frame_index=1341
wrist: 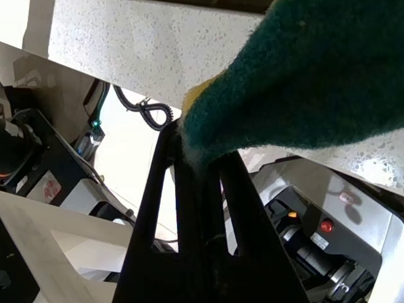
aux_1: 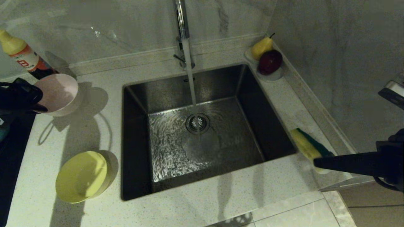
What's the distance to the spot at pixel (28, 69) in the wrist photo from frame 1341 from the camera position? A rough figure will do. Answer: About 2342 millimeters.
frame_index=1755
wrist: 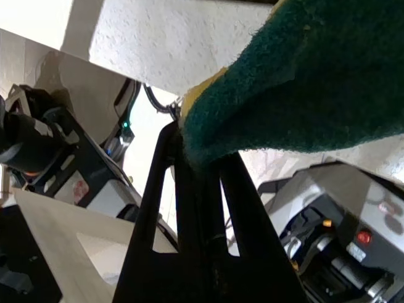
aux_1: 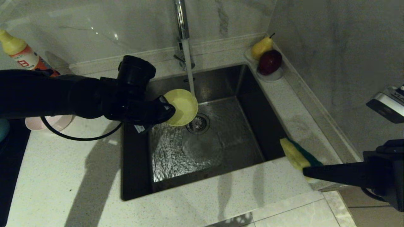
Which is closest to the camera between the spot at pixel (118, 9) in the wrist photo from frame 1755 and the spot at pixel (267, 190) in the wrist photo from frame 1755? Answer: The spot at pixel (118, 9) in the wrist photo from frame 1755.
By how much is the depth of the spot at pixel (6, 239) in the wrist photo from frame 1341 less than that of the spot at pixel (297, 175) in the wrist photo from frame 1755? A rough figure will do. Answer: 792 millimeters.
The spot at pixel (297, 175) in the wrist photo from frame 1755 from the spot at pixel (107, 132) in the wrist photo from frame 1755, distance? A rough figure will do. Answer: About 1268 millimeters.
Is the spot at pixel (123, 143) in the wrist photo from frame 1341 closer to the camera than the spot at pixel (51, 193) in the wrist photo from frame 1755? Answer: No.
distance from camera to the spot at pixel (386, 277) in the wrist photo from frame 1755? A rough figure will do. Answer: About 957 millimeters.
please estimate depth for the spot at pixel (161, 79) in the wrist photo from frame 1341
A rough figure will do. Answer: About 418 millimeters.
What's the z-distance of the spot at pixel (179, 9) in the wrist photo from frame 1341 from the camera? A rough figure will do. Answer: About 390 millimeters.
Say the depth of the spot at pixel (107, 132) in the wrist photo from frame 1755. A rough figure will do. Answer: About 2075 millimeters.
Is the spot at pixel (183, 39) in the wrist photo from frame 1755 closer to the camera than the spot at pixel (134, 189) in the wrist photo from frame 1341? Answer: Yes.
